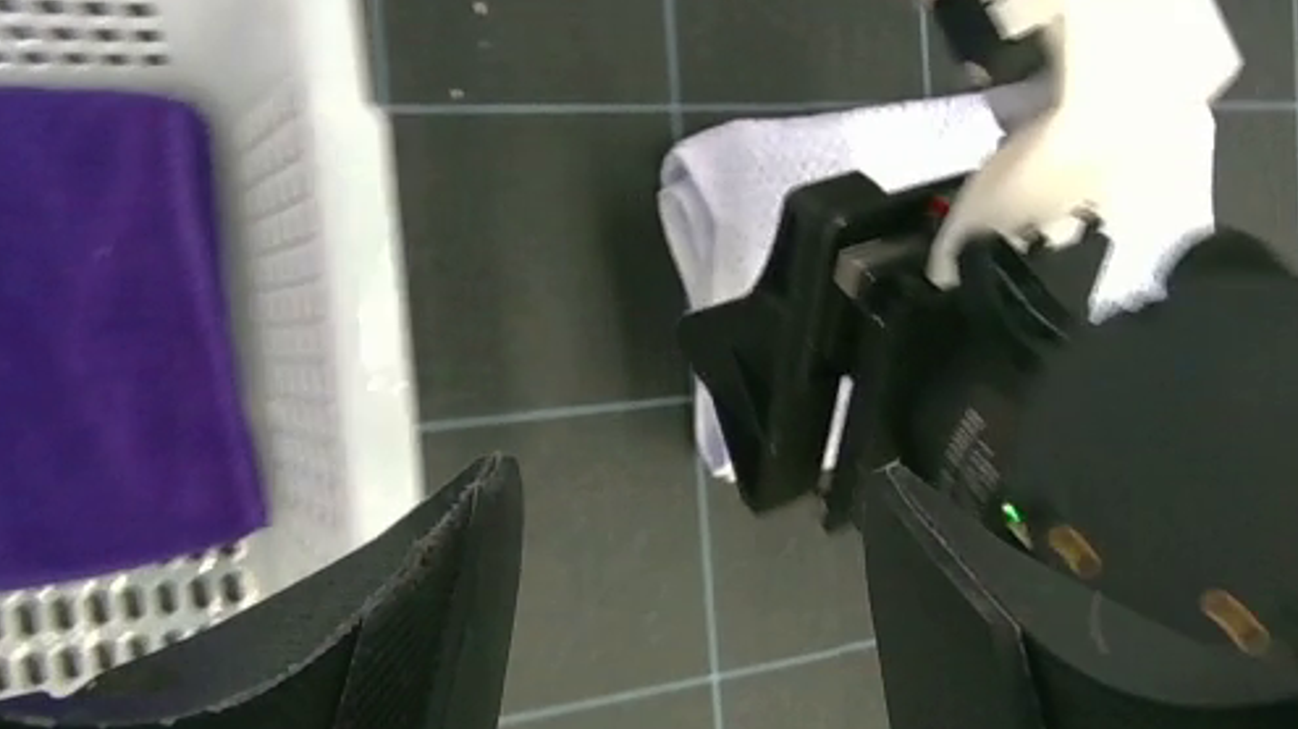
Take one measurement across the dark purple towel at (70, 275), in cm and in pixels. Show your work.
True size ~ 14.0 cm
Endpoints: (70, 93), (70, 578)
Size in pixels = 578 - 93 = 485 px
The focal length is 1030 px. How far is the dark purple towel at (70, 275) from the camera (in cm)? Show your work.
Distance from the camera = focal length * true size / size in pixels = 1030 * 14.0 / 485 = 29.7 cm
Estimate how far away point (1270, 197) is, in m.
0.488
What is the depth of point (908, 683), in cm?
12.0
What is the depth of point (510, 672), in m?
0.368
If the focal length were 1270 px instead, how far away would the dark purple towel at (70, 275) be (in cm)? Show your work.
Distance from the camera = focal length * true size / size in pixels = 1270 * 14.0 / 485 = 36.7 cm
